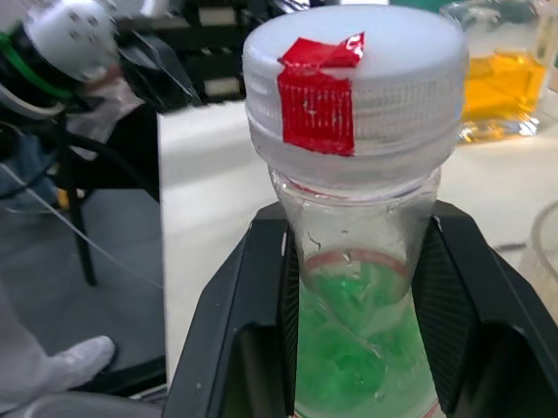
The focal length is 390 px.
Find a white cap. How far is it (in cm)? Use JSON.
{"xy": [406, 79], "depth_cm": 5.5}
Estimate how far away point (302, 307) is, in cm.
8.8
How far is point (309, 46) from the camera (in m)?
0.06
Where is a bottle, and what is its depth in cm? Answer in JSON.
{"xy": [513, 29], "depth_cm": 31.4}
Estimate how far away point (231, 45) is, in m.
0.20
